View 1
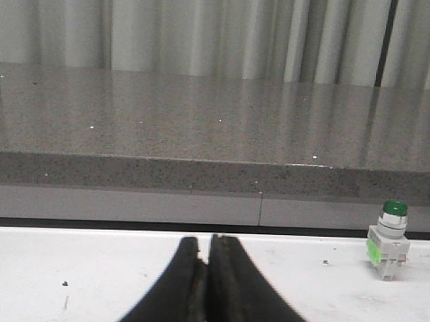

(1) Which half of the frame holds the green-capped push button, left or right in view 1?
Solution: right
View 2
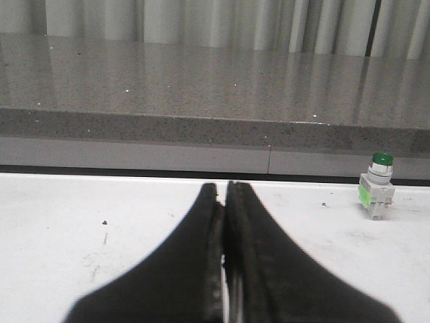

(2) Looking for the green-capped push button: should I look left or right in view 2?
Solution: right
